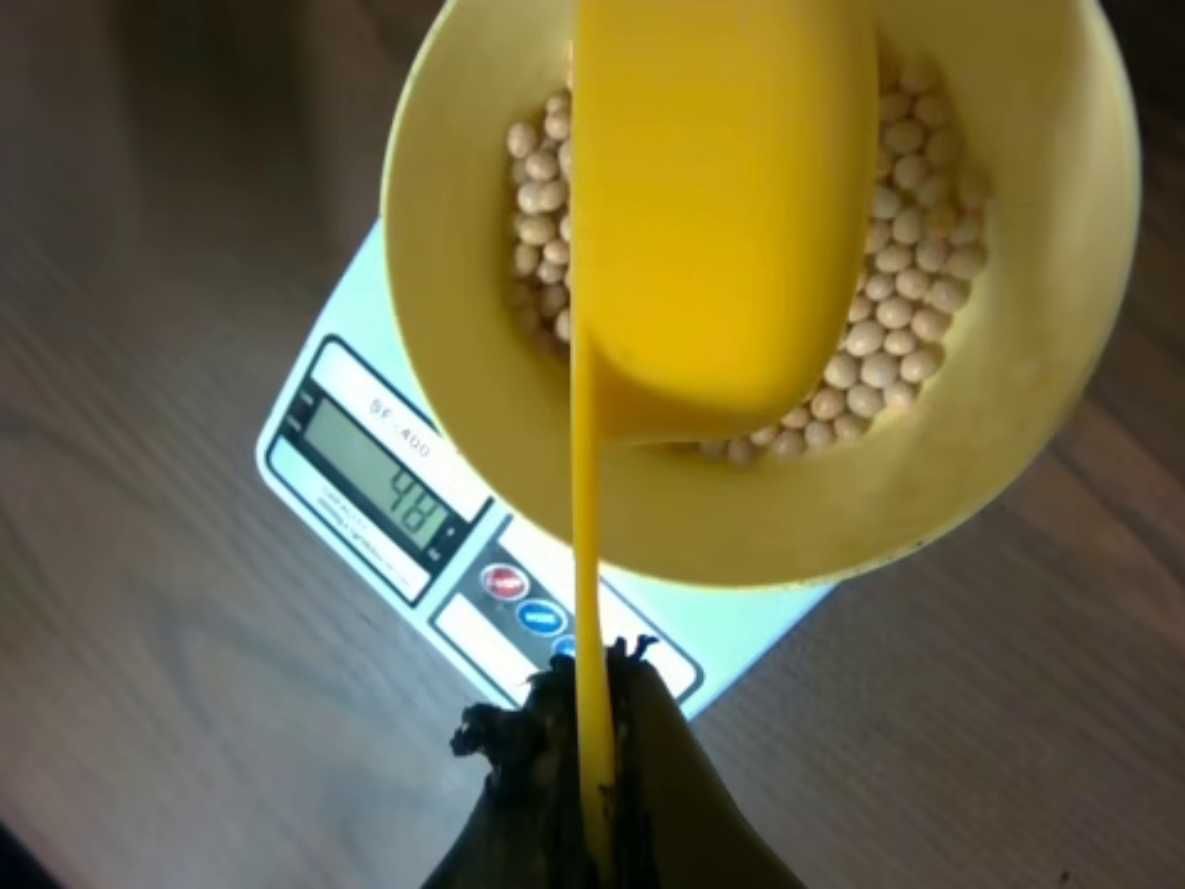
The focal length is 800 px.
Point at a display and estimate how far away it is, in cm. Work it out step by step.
Location: (386, 482)
Opposite edges: (314, 416), (436, 531)
Size in pixels = √((436 - 314)² + (531 - 416)²) = 168 px
Real size ≈ 5.1 cm
Distance = focal length × real size / size in pixels = 800 × 5.1 / 168 = 24.3 cm
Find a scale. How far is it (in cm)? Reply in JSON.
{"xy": [467, 569], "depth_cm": 23.1}
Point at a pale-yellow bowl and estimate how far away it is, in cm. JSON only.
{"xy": [818, 517], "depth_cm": 14.8}
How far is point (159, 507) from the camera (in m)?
0.292
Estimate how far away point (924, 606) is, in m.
0.207
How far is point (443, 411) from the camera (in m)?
0.151
